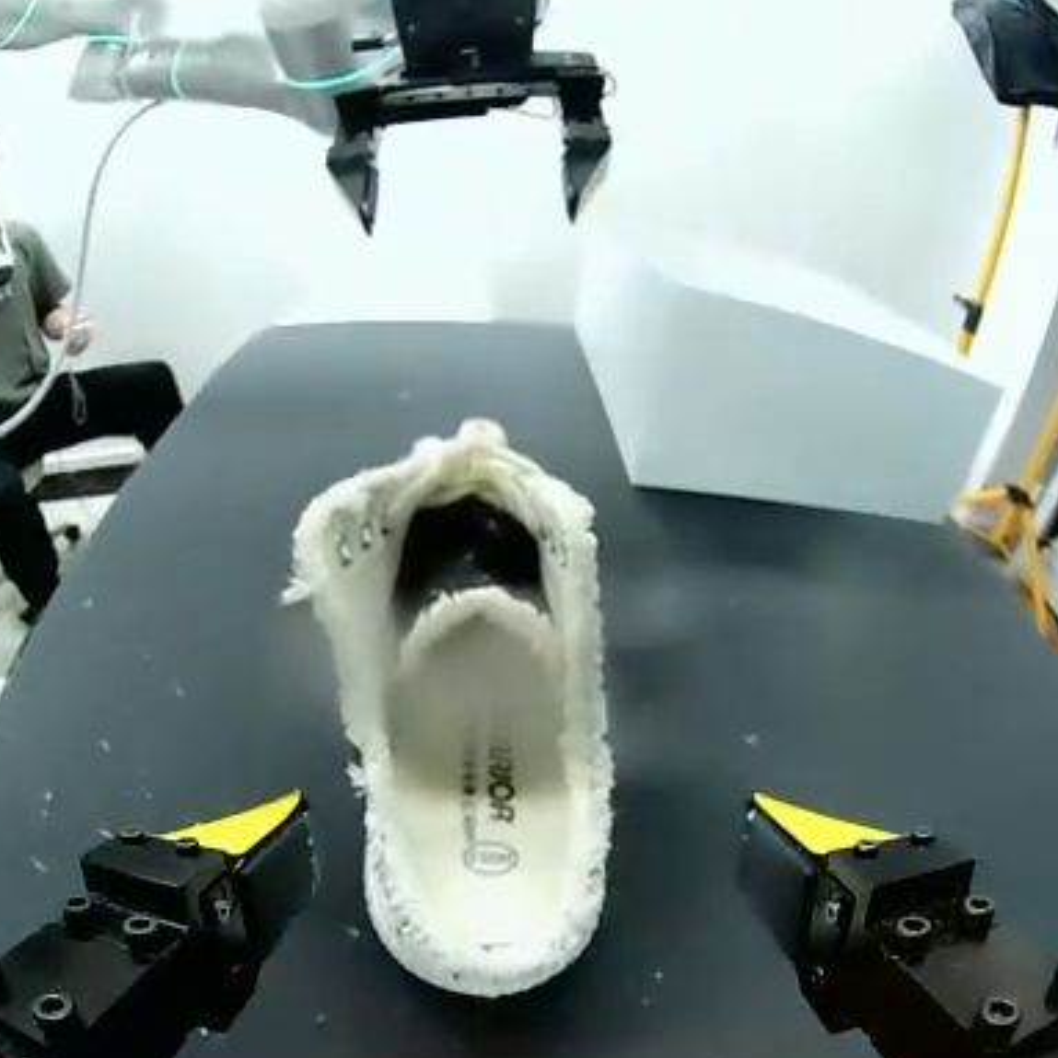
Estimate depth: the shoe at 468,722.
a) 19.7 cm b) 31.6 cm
a) 19.7 cm
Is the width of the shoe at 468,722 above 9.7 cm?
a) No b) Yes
a) No
